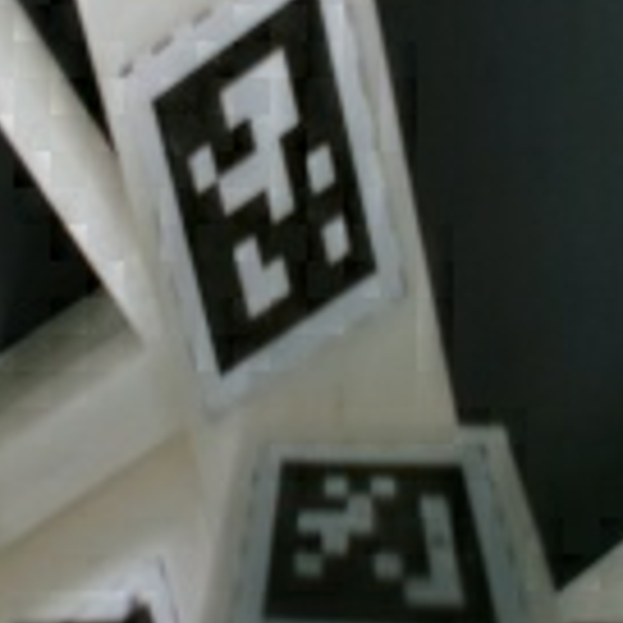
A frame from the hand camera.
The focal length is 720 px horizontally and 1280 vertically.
how far away is pixel (593, 474) from the camera in this shot
Report lengths in meters. Digits only.
0.200
How far is pixel (487, 112) from me, looking through this camera, in meters? Digits only.
0.182
Is pixel (29, 497) nearer the camera than pixel (579, 515), or is it the reverse?
pixel (29, 497)
Estimate the camera's range to pixel (561, 432). Report lengths in meters. Digits only.
0.198
Work out whether pixel (116, 34) or pixel (579, 611) is the more distant one.
pixel (579, 611)
how far apart pixel (29, 497) and pixel (579, 611)
Report lengths in meters. Digits only.
0.152
Distance from pixel (561, 432) to pixel (116, 34), in meters? Digits only.
0.150
